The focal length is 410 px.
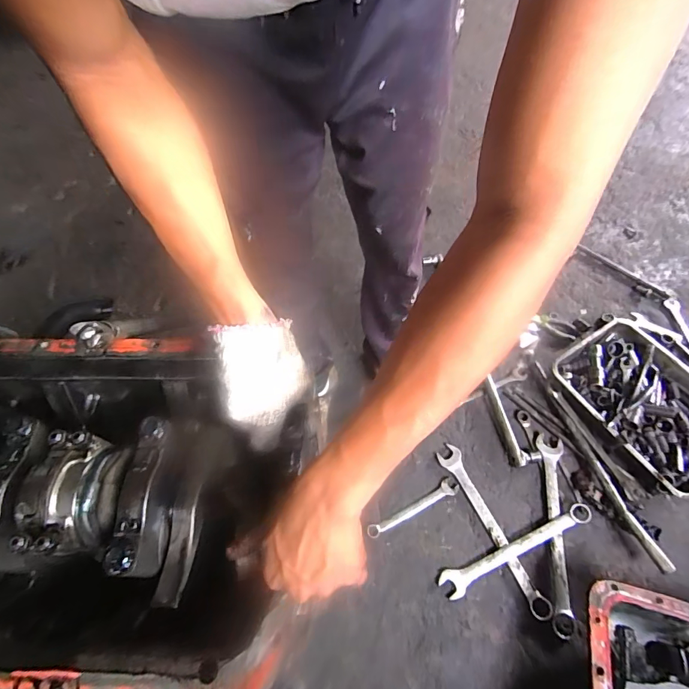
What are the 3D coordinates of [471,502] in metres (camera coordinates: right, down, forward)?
(0.293, 0.365, 0.938)

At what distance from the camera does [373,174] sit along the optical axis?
1.909 feet

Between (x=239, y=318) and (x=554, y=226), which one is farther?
(x=239, y=318)

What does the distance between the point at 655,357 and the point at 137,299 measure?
148.3cm

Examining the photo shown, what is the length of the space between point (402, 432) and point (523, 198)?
0.552 feet

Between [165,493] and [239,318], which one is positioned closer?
[239,318]

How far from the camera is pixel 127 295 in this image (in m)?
1.262

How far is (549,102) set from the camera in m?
0.197

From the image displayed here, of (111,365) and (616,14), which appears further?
(111,365)

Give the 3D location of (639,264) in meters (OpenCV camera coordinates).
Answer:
(0.982, -0.266, 1.356)

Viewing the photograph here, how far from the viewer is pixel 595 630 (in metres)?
0.694

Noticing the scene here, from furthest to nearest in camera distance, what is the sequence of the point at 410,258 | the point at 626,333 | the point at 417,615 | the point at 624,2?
the point at 626,333
the point at 417,615
the point at 410,258
the point at 624,2

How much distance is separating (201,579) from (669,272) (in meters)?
1.579

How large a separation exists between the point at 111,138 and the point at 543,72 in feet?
1.007

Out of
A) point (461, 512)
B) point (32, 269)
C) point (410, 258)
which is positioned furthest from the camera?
point (32, 269)

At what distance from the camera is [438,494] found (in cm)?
95.1

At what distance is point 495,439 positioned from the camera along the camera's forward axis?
1002mm

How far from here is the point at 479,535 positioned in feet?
2.961

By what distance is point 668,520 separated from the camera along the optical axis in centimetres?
92.6

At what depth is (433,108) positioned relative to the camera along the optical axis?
51.2 cm

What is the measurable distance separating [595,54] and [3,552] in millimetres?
638

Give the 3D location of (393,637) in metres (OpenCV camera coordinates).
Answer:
(0.100, 0.595, 0.827)

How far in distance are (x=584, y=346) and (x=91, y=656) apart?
1.163 meters
